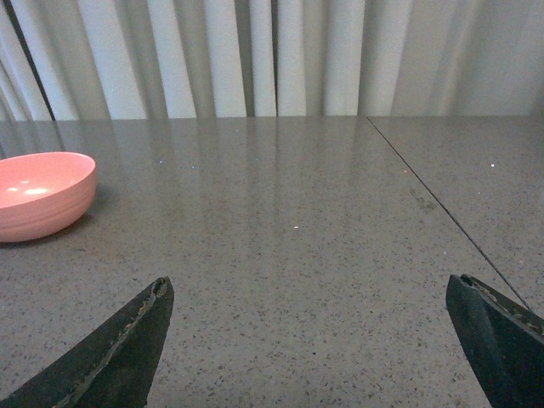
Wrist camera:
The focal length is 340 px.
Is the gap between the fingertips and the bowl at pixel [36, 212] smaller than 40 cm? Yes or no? yes
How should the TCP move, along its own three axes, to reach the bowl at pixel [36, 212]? left 21.5 cm, then down 8.1 cm, then forward 17.6 cm
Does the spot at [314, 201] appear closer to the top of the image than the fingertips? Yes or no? yes
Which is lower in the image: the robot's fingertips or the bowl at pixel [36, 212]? the robot's fingertips
